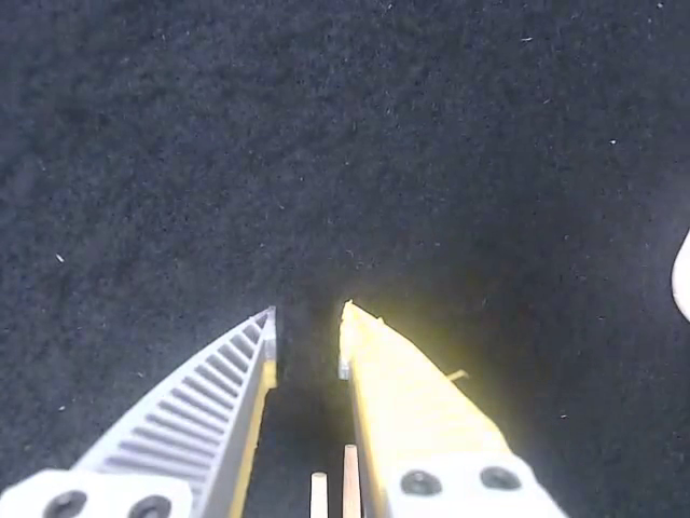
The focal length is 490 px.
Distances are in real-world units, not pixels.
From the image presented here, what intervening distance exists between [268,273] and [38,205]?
0.069 m

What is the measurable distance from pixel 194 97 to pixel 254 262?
0.054 meters

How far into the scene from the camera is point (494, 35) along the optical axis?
0.168 meters

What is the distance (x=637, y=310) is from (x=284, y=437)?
5.05 inches

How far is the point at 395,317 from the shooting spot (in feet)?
0.513

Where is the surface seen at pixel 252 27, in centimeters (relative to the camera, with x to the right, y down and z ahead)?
(-2.5, -7.0, 15.4)

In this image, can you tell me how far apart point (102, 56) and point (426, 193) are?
107 mm

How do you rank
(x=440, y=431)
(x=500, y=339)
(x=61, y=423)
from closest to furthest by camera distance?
1. (x=440, y=431)
2. (x=61, y=423)
3. (x=500, y=339)

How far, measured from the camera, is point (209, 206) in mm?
149

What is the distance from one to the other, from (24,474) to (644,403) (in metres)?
0.197

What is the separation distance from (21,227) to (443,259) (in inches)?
5.01

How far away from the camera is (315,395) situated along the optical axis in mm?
151

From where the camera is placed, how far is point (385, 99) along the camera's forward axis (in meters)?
0.160

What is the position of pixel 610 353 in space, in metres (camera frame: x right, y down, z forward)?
(0.095, 0.035, 0.169)

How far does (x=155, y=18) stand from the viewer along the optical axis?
149 millimetres

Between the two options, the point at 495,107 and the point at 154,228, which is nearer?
the point at 154,228

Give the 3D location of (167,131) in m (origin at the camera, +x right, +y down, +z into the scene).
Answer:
(-0.050, -0.036, 0.148)

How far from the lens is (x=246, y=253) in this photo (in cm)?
15.0

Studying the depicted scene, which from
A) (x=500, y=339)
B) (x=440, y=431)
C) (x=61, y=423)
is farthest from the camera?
(x=500, y=339)

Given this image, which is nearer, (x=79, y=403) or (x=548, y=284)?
(x=79, y=403)

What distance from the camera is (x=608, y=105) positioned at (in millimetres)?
174

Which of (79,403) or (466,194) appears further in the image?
(466,194)

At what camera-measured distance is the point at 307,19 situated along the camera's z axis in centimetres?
15.7
